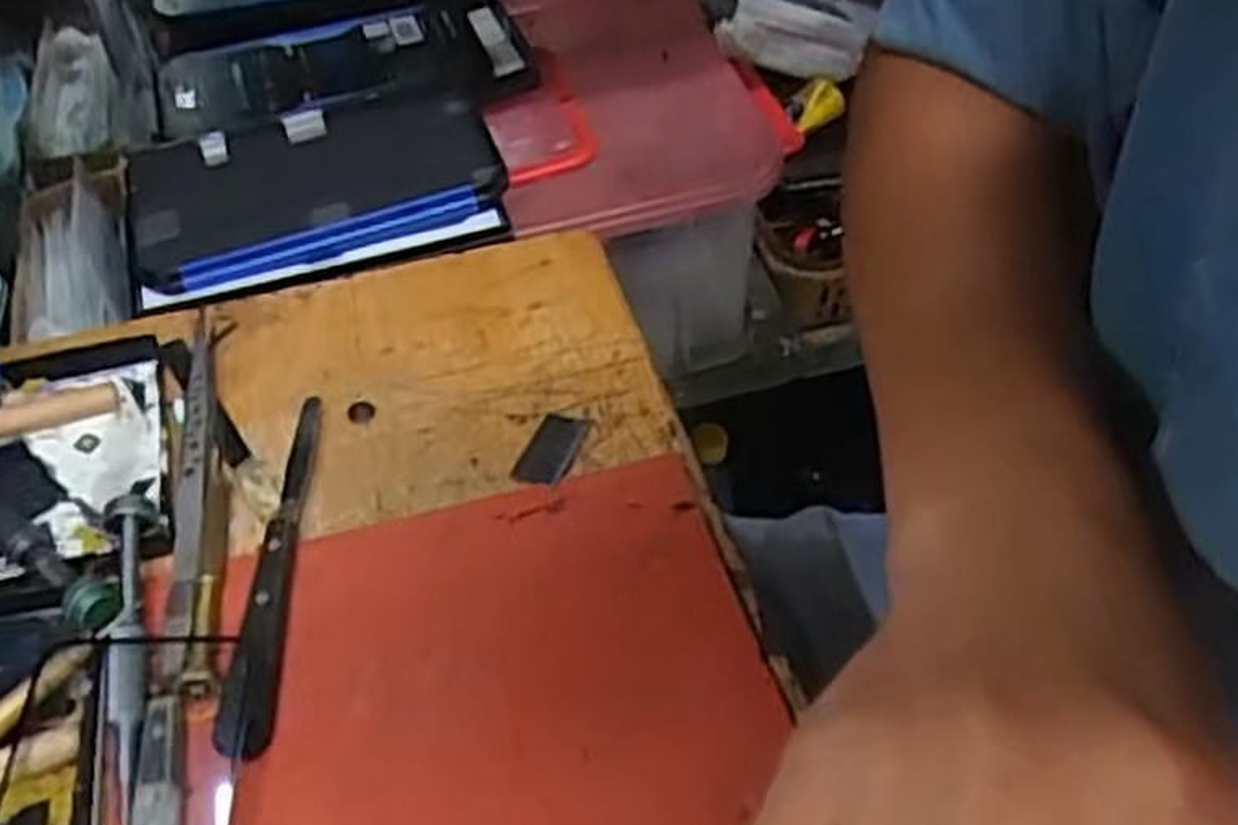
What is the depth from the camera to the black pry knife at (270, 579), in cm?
42.3
